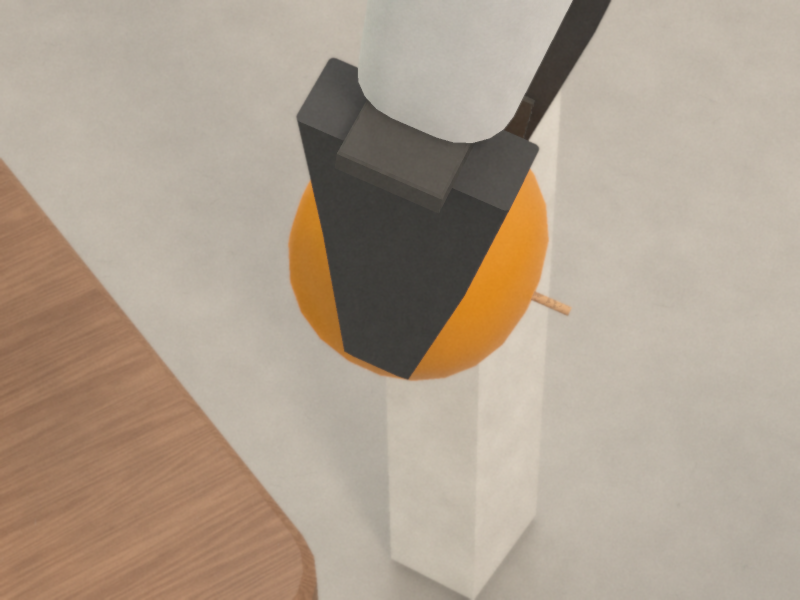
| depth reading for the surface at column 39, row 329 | 0.99 m |
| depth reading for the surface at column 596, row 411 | 1.55 m |
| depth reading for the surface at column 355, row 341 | 0.47 m |
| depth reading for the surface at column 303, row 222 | 0.48 m |
